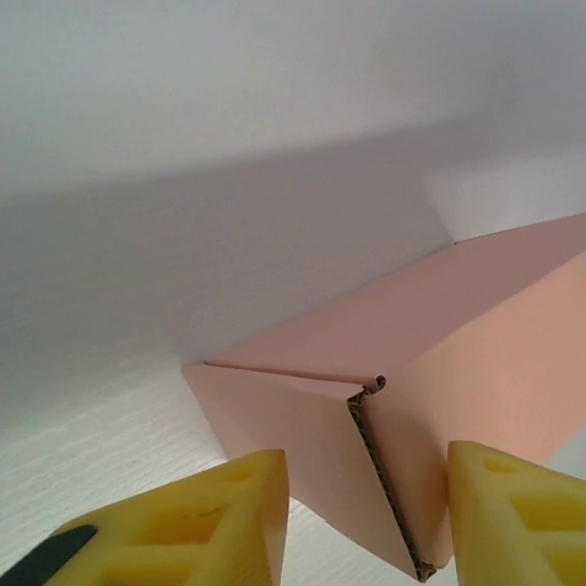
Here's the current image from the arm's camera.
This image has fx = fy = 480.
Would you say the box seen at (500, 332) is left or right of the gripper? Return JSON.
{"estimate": "right"}
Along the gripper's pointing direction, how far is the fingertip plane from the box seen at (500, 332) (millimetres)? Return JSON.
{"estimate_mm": 28}
